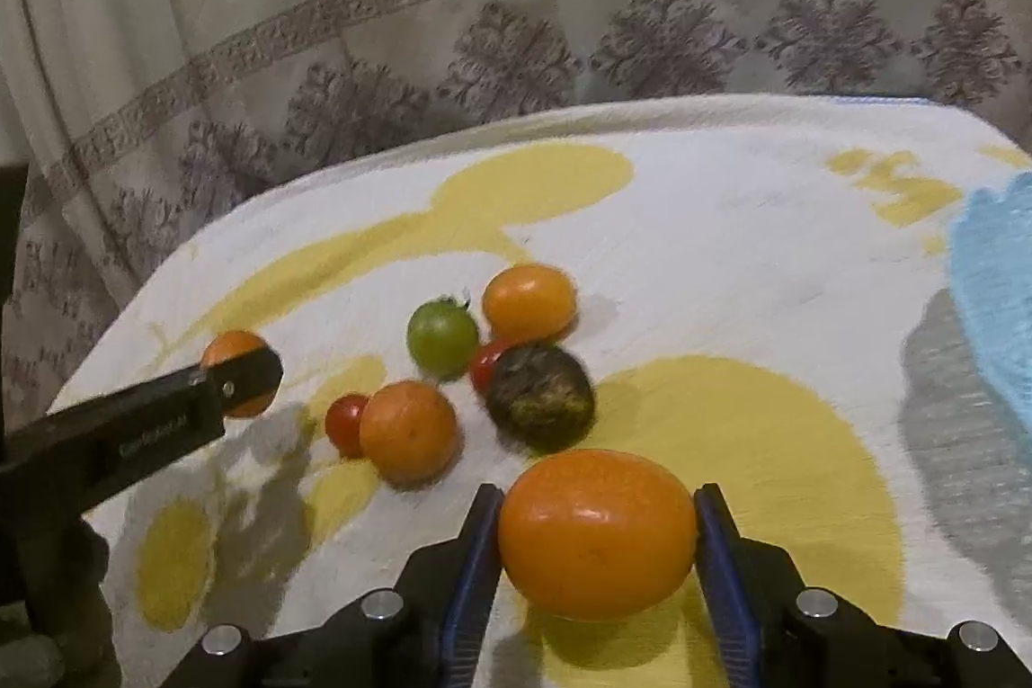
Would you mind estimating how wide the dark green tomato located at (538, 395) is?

4.2 centimetres

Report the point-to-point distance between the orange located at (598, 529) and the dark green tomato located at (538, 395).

9.8 centimetres

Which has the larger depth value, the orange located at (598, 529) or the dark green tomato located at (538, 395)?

the dark green tomato

